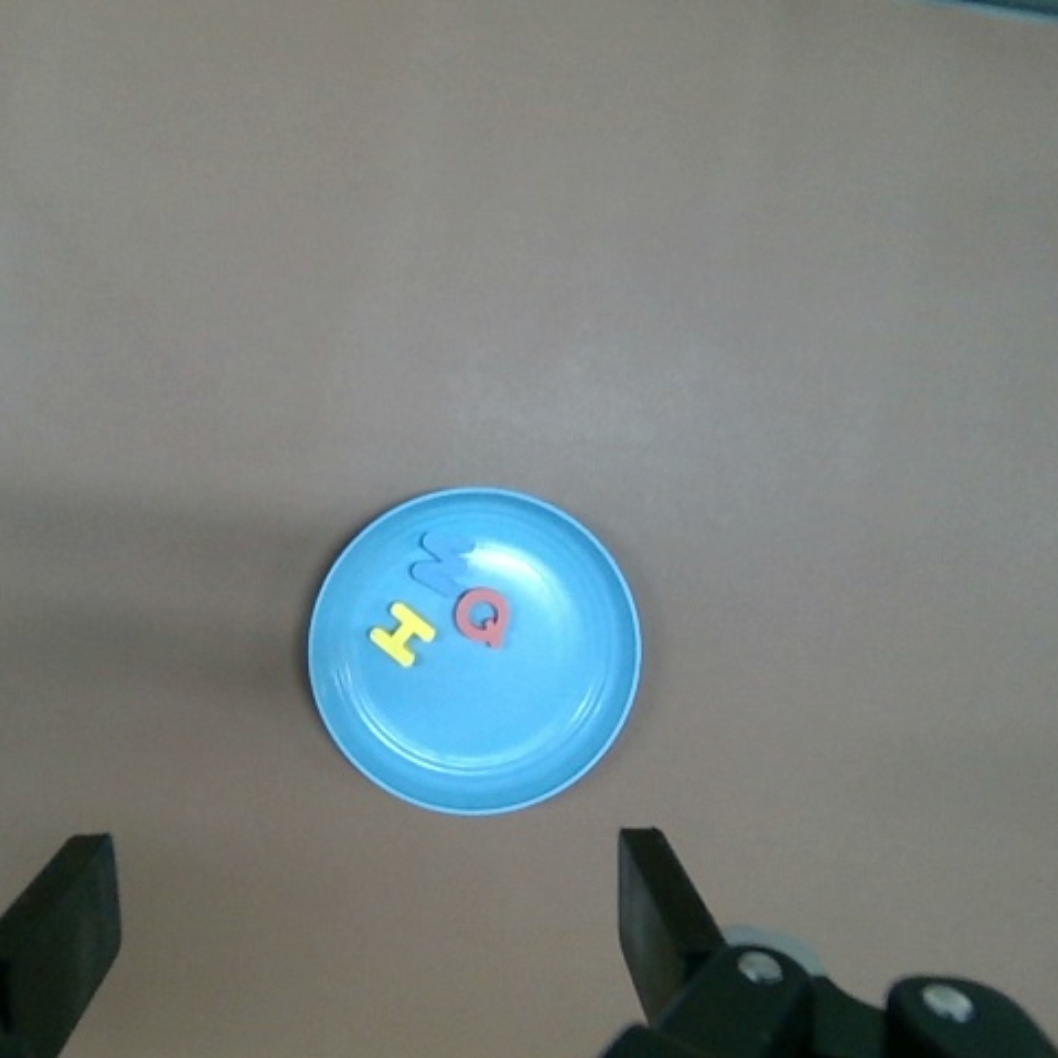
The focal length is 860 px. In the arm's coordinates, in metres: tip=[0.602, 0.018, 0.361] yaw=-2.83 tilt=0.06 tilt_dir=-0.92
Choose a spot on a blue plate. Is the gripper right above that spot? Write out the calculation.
Blue plate: pixel (477, 633)
Where the gripper would land: (414, 594)
Offset right in the picture ≈ 0.039 m
Offset up in the picture ≈ -0.024 m
Picture right, in the arm's axes = (cos(yaw), sin(yaw)) = (cos(-2.83), sin(-2.83)) = (-0.952, -0.307)
Picture up, in the arm's axes = (-sin(yaw), cos(yaw)) = (0.307, -0.952)
Move = offset right × picture right + offset up × picture up = 0.039 × (-0.952, -0.307) + (-0.024) × (0.307, -0.952) = (-0.044, 0.011) m
Goal = tip + move = (0.602, 0.018) + (-0.044, 0.011) = (0.558, 0.029) m
Length of the move = √((-0.044)² + 0.011²) = 0.045 m
Lined up (within 0.02 m)? 0.045 ≥ 0.02, so no
